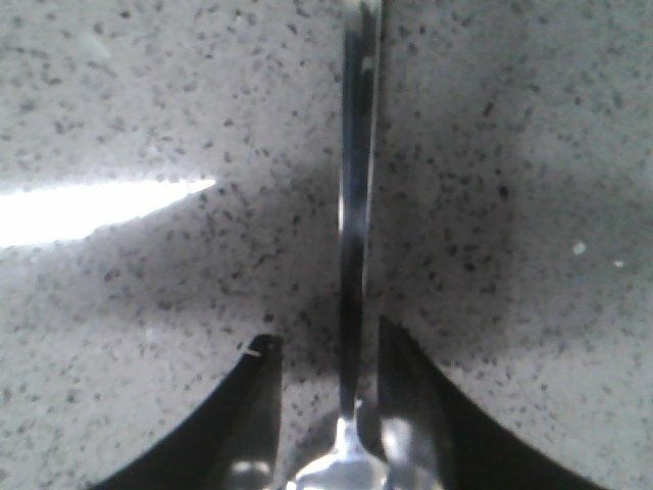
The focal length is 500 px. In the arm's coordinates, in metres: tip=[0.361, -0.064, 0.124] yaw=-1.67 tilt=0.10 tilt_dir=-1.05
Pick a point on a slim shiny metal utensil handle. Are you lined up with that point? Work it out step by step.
Slim shiny metal utensil handle: at (361, 36)
Where the gripper would land: (329, 333)
Gap right in the image ≈ 0.009 m
Gap up in the image ≈ 0.073 m
Image right, in the arm's axes = (cos(yaw), sin(yaw)) = (cos(-1.67), sin(-1.67)) = (-0.099, -0.995)
Image up, in the arm's axes = (-sin(yaw), cos(yaw)) = (0.995, -0.099)
Move = gap right × image right + gap up × image up = 0.009 × (-0.099, -0.995) + 0.073 × (0.995, -0.099) = (0.072, -0.016) m
Target = tip + move = (0.361, -0.064) + (0.072, -0.016) = (0.433, -0.080) m
Distance to move = √(0.072² + (-0.016)²) = 0.074 m
Lined up (within 0.02 m)? 0.074 ≥ 0.02, so no
